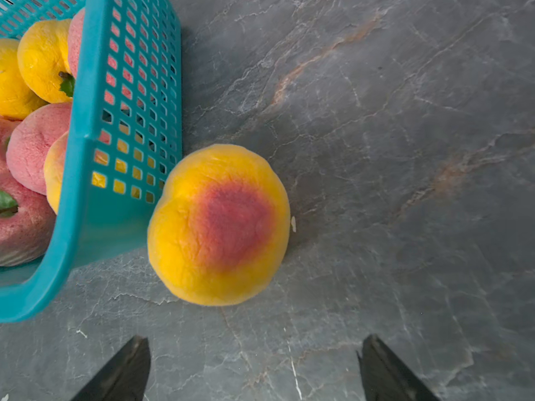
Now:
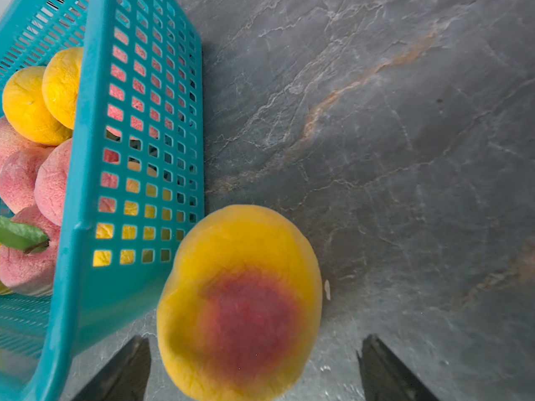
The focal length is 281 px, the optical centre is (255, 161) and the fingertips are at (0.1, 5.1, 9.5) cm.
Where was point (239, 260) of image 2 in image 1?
[225, 173]
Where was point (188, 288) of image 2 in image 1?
[181, 197]
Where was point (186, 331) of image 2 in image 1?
[179, 229]
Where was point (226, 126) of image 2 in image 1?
[204, 98]
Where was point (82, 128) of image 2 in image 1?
[86, 71]
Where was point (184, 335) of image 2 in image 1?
[178, 232]
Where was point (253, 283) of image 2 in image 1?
[237, 189]
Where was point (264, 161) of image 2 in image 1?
[238, 125]
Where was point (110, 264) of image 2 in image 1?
[105, 187]
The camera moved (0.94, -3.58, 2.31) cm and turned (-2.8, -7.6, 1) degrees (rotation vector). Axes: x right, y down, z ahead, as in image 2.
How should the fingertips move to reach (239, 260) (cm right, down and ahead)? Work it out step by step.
Match in image 1: (225, 173)
Lens distortion: small
Corrected for the turn = (225, 173) rotated by (2.8, 7.6, -1) degrees = (262, 159)
Parallax in y = 159 - 260 = -101 px
Pixels from centre = 159 - 161 = -2 px
Depth = (focal length * move down - pixels from centre * move ahead) / parallax = (281 * (-3.58) - (-2) * 2.31) / (-101) = (-1005.98 - (-4.62)) / (-101) = -1001.36 / (-101) = 9.9 cm
Right of the camera ≈ -0.6 cm
Down from the camera ≈ 3.3 cm
Offset = (right, down, depth) - fingertips = (-0.6, 3.3, 9.9) - (0.1, 5.1, 9.5) = (-0.7, -1.8, 0.4) cm
Between the fingers? maybe
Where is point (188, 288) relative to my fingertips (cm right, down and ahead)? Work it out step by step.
Match in image 1: (181, 197)
Lens distortion: small
Corrected for the turn = (181, 197) rotated by (2.8, 7.6, -1) degrees = (221, 183)
Parallax in y = 183 - 288 = -105 px
Pixels from centre = 183 - 161 = 22 px
Depth = (focal length * move down - pixels from centre * move ahead) / parallax = (281 * (-3.58) - 22 * 2.31) / (-105) = (-1005.98 - 50.82) / (-105) = -1056.8 / (-105) = 10.1 cm
Right of the camera ≈ -2.4 cm
Down from the camera ≈ 4.3 cm
Offset = (right, down, depth) - fingertips = (-2.4, 4.3, 10.1) - (0.1, 5.1, 9.5) = (-2.5, -0.8, 0.6) cm
Between the fingers? maybe
